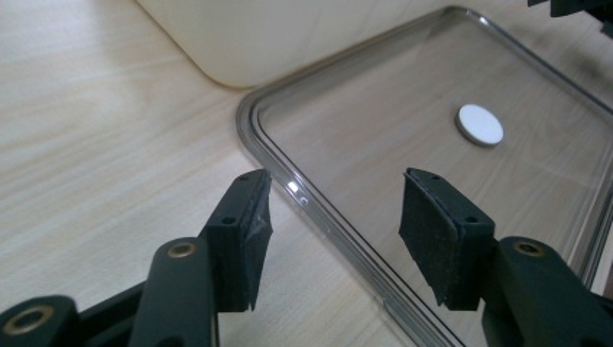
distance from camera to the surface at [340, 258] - 0.152m
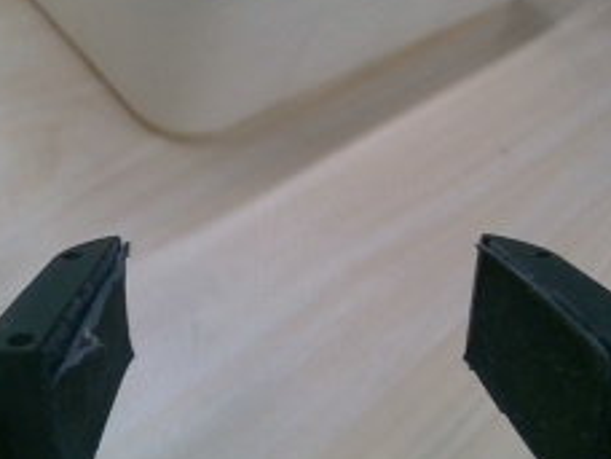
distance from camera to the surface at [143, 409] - 0.164m
